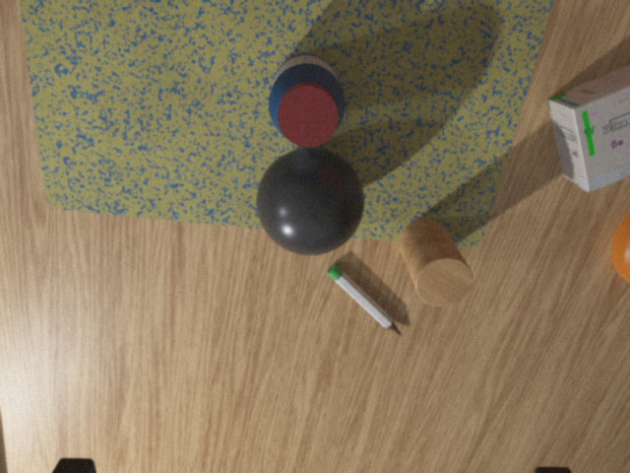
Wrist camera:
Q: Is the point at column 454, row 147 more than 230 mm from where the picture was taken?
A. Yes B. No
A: A
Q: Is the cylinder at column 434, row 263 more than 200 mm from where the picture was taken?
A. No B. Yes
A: B
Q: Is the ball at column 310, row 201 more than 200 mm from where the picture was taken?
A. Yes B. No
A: A
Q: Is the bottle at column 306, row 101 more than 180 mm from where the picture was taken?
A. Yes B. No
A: A
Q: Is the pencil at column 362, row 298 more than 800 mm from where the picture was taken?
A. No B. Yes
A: A
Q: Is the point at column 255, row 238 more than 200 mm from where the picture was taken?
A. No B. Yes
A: B
